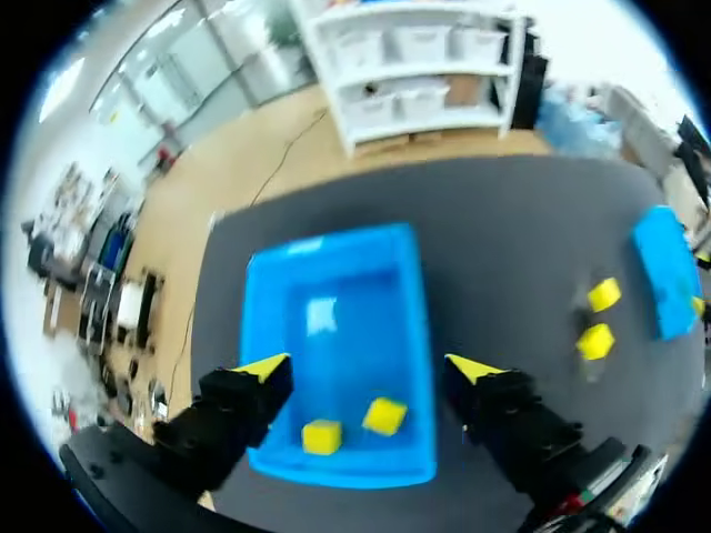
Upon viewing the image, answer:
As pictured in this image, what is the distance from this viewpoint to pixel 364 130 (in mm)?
1259

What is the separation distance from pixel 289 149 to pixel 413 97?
103.1 cm

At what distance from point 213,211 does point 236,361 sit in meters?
1.719

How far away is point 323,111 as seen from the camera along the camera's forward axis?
173.1 cm

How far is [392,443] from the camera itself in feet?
0.648

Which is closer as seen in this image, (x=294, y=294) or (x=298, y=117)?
(x=294, y=294)

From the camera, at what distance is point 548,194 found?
10.62 inches

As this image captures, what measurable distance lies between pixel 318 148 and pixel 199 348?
5.251 feet

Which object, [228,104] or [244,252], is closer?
[244,252]

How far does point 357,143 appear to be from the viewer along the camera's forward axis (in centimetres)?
139.1

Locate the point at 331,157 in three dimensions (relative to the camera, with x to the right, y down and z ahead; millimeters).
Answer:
(-235, -778, 1443)

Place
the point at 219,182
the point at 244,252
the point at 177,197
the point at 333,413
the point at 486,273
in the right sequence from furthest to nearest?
the point at 177,197, the point at 219,182, the point at 244,252, the point at 486,273, the point at 333,413

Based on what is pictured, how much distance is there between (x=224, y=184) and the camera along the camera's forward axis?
1.607m

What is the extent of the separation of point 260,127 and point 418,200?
2.384 meters

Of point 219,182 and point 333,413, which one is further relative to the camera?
point 219,182

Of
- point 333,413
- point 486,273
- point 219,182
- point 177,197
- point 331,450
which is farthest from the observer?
point 177,197

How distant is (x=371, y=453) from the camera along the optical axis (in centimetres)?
19.4

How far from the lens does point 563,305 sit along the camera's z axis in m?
0.211

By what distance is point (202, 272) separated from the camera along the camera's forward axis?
331 mm

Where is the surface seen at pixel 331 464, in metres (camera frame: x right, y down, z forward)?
(-0.034, 0.192, 0.172)

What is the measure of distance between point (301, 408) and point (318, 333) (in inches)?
3.64

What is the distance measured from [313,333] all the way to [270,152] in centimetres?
186.8

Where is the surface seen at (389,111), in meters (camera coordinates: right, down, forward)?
(0.135, -0.937, 1.134)
